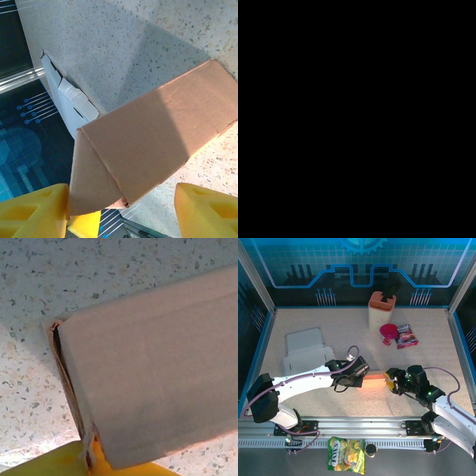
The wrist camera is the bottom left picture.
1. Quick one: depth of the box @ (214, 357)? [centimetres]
Approximately 8.5 cm
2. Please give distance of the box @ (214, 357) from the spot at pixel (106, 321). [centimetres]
Approximately 2.8 cm
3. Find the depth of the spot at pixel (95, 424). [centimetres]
Approximately 7.8 cm
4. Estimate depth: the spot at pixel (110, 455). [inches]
Approximately 3.1 in
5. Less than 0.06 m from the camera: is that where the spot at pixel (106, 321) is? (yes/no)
No
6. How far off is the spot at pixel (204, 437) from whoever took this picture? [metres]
Approximately 0.084 m
